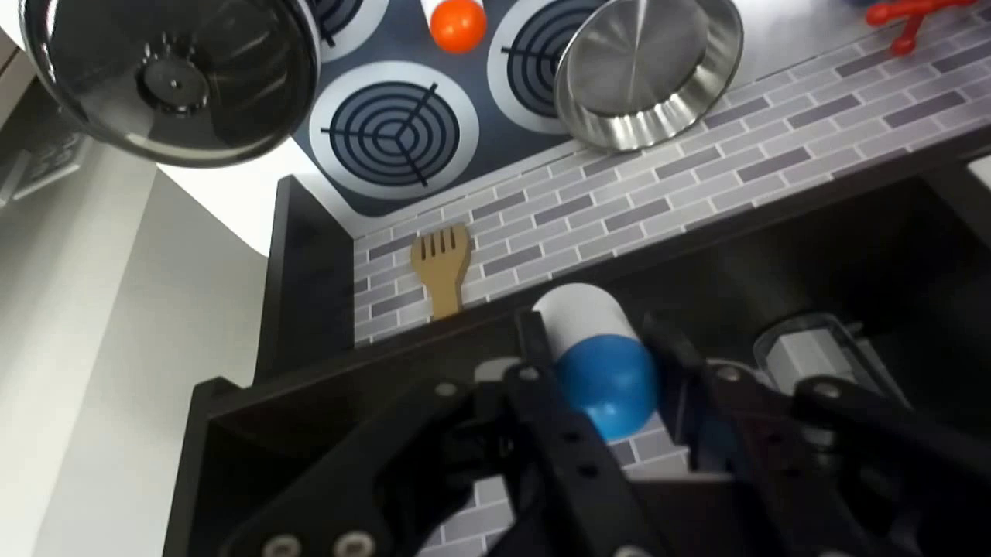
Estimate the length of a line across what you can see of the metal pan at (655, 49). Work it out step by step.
True size ≈ 12.0 cm
Edges: (556, 75), (732, 75)
Size in the image = 732 - 556 = 176 px
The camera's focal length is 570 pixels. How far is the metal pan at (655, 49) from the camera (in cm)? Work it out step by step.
Distance from the camera = focal length * true size / size in the image = 570 * 12.0 / 176 = 38.9 cm
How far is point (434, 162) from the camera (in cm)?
42.6
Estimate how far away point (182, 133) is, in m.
0.29
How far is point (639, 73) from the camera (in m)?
0.38
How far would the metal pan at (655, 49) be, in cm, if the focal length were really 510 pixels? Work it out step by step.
Distance from the camera = focal length * true size / size in the image = 510 * 12.0 / 176 = 34.8 cm
